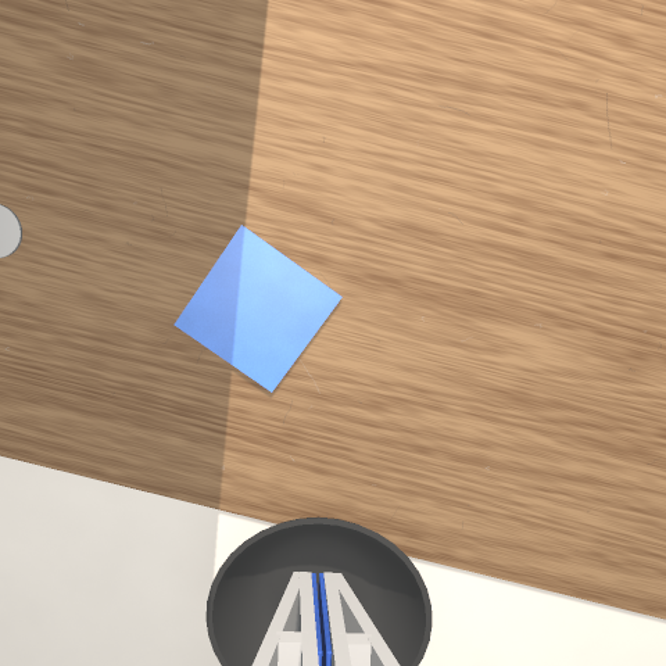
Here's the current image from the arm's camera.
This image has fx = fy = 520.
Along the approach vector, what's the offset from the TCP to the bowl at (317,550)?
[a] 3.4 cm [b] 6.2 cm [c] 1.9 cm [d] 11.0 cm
d
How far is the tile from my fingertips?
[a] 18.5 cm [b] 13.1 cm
b
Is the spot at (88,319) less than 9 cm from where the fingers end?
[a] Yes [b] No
b
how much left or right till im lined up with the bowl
Right 0.6 cm
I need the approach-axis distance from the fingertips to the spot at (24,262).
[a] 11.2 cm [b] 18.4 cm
a
